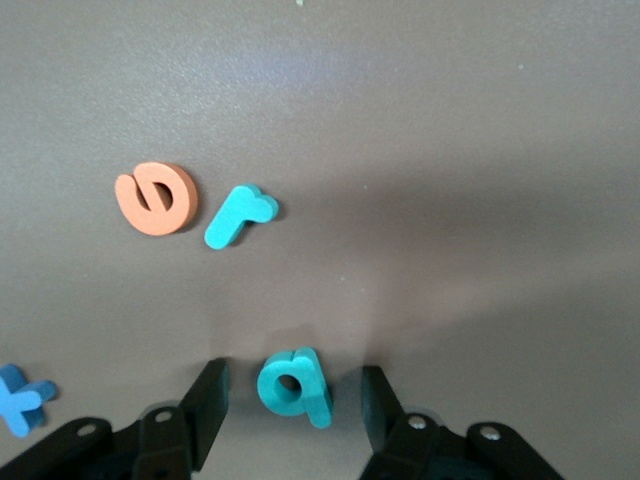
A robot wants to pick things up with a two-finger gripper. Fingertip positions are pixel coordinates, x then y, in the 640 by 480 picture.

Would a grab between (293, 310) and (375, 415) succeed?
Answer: No

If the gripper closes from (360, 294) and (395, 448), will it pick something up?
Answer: No

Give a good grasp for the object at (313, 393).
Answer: [[238, 396], [353, 367]]

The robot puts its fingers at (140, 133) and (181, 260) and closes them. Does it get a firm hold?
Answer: Yes

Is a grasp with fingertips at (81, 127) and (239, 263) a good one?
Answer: No

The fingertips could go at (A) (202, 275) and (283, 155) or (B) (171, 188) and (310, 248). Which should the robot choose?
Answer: A

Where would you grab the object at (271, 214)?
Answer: [[222, 266], [262, 162]]

